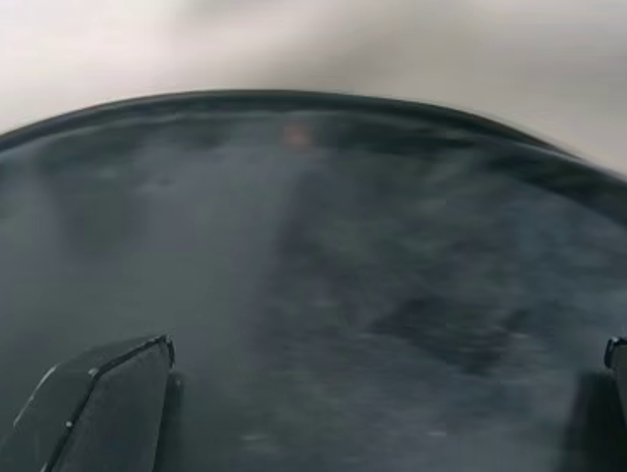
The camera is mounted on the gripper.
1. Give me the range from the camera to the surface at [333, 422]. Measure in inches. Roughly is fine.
4in
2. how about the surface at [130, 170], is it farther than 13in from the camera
no
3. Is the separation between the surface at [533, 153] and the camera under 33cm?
yes
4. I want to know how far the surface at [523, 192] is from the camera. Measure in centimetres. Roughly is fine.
13cm
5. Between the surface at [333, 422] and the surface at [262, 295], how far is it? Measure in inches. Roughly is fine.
1in
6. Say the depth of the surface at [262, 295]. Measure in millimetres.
118mm
